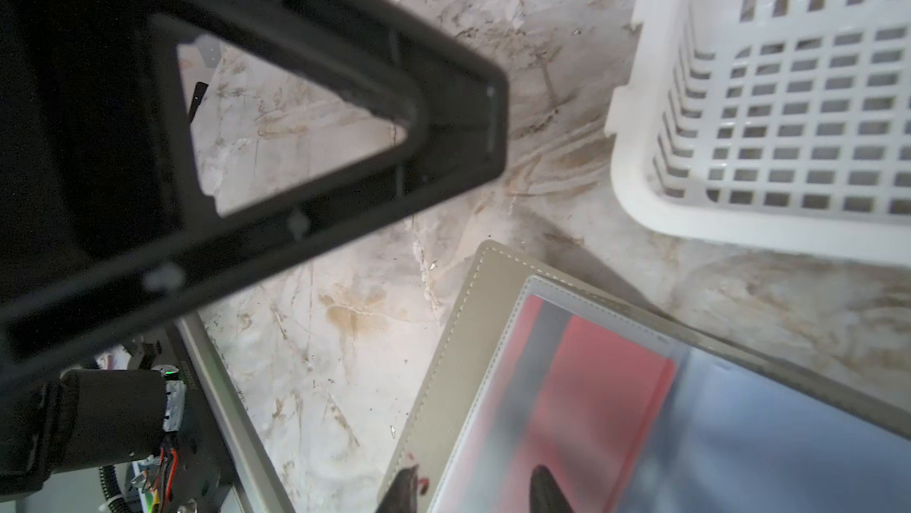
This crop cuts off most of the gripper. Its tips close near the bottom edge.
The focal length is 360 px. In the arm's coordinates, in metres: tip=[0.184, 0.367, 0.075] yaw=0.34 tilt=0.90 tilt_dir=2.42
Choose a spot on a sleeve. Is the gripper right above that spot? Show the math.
Sleeve: at (596, 396)
Spot straight below the gripper: (526, 469)
Error right in the picture ≈ 0.024 m
Error up in the picture ≈ 0.022 m
Picture right, in the arm's axes = (cos(yaw), sin(yaw)) = (cos(0.34), sin(0.34)) = (0.943, 0.333)
Picture up, in the arm's axes = (-sin(yaw), cos(yaw)) = (-0.333, 0.943)
Move = error right × picture right + error up × picture up = 0.024 × (0.943, 0.333) + 0.022 × (-0.333, 0.943) = (0.015, 0.029) m
Goal = tip + move = (0.184, 0.367) + (0.015, 0.029) = (0.199, 0.396) m
Distance to move = √(0.015² + 0.029²) = 0.033 m
Lined up (within 0.02 m)? 0.033 ≥ 0.02, so no
